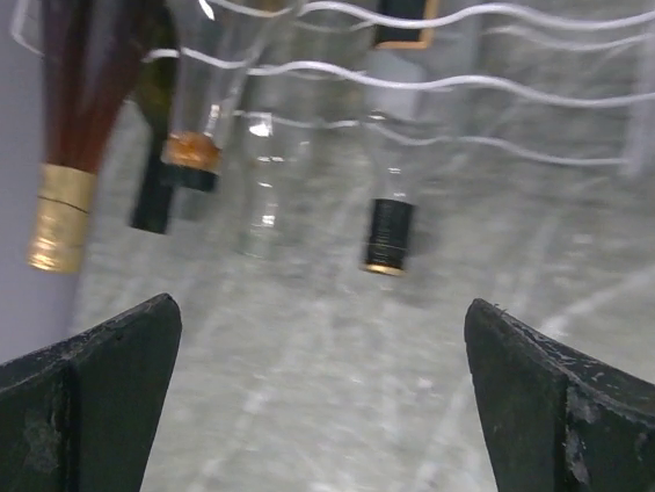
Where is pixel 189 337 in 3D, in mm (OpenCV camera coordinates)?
(-113, 75, 415)

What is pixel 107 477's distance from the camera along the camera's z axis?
10.5 cm

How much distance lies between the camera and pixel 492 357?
120mm

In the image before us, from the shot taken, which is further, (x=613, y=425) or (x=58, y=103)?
(x=58, y=103)

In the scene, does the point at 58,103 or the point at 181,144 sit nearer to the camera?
the point at 181,144

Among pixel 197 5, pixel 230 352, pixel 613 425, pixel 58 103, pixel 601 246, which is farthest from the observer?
pixel 230 352

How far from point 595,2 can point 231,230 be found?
318 millimetres

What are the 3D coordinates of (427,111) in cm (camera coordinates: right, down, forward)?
(7.4, -10.0, 37.1)

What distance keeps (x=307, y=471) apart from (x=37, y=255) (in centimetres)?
23.4

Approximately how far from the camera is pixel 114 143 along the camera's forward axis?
46.7 cm

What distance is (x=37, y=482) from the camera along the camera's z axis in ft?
0.27

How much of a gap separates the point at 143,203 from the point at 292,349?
0.516 feet

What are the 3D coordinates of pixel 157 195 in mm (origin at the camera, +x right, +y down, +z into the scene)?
(-128, -38, 380)

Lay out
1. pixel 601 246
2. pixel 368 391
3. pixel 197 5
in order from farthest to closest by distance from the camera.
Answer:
pixel 368 391 → pixel 601 246 → pixel 197 5

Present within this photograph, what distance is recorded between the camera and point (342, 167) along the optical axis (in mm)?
391

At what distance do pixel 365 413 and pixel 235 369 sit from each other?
10.9 cm

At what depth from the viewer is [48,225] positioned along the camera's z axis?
29.2 cm

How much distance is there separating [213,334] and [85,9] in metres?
0.24

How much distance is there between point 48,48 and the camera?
11.36 inches

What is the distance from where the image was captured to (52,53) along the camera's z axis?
288mm

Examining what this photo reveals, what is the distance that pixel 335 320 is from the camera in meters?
0.38

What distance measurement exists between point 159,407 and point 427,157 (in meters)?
0.28

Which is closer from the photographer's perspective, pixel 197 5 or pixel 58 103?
pixel 197 5
